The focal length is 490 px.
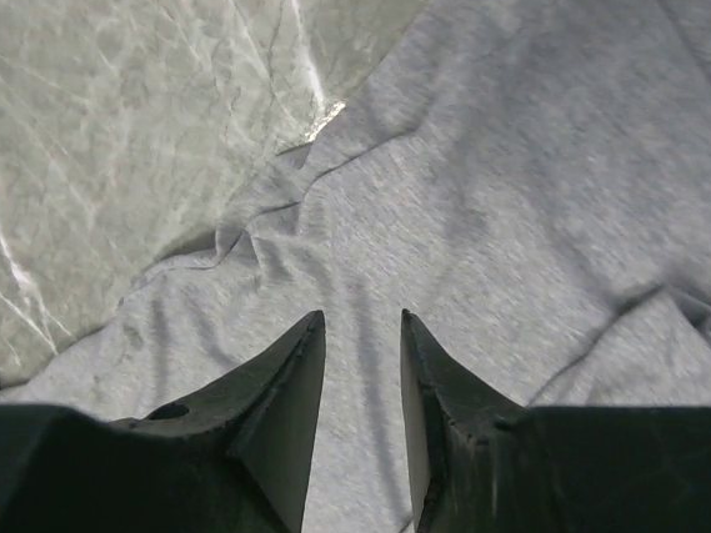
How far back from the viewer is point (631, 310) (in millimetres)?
211

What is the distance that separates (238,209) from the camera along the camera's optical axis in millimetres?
240

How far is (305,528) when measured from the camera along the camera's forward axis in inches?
13.96

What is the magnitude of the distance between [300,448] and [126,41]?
0.19 metres

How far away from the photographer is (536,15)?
17.0cm

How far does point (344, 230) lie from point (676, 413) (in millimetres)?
202

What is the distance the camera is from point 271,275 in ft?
0.83

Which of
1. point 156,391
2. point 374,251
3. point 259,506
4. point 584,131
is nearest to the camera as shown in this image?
point 259,506

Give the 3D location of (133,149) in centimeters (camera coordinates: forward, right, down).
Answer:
(24.0, -10.7, -5.7)

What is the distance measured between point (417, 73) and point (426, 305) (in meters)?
0.11

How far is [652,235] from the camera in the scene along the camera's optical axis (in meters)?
0.20

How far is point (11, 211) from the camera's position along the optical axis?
279 mm

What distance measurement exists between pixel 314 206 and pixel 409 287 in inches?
2.33

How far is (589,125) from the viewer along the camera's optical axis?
182 mm

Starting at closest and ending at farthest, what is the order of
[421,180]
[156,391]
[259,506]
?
[259,506]
[421,180]
[156,391]

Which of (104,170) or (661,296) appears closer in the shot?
(661,296)

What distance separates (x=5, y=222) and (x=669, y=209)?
33.7 centimetres

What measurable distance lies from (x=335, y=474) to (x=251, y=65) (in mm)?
247

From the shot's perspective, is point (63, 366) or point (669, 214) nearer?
point (669, 214)

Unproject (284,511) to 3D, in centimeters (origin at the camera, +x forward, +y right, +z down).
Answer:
(9.6, -1.4, 4.8)

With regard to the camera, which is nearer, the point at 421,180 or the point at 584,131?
the point at 584,131

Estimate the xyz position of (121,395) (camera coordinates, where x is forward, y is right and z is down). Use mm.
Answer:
(331, -154, 85)

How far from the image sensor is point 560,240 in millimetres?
206
